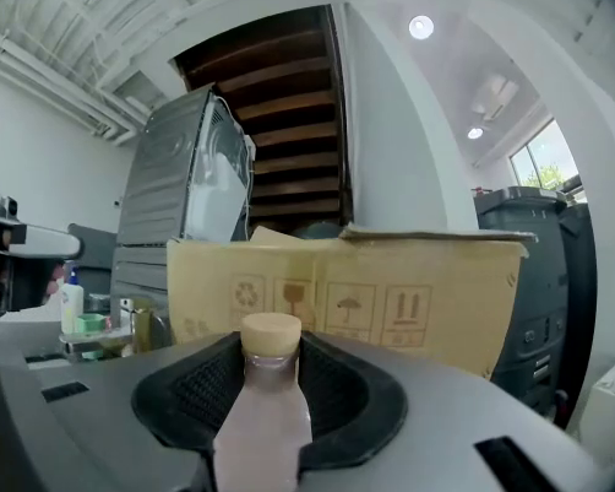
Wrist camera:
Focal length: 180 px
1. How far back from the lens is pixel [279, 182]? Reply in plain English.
About 1.963 metres from the camera.
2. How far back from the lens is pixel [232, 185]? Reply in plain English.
About 0.822 metres from the camera.
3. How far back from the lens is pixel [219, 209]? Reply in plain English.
About 0.737 metres from the camera.
